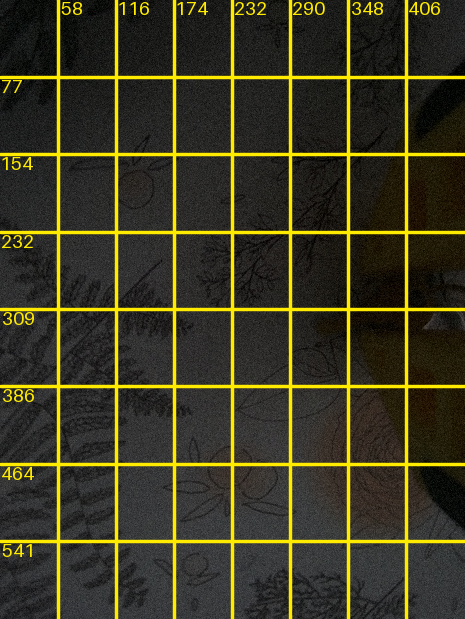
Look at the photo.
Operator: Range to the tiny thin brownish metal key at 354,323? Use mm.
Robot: 91 mm.
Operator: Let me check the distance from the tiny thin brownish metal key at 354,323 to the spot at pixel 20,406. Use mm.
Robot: 77 mm.
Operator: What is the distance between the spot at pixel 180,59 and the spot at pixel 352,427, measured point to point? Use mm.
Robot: 94 mm.
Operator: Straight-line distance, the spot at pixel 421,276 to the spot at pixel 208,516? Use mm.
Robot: 78 mm.
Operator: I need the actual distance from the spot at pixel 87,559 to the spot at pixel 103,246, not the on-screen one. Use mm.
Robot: 70 mm.
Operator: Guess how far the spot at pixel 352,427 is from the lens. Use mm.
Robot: 94 mm.
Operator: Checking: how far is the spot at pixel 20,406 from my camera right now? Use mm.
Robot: 80 mm.
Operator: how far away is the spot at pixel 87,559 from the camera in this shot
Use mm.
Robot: 84 mm.
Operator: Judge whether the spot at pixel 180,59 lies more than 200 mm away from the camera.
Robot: No.
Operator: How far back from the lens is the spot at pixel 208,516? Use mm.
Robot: 88 mm.
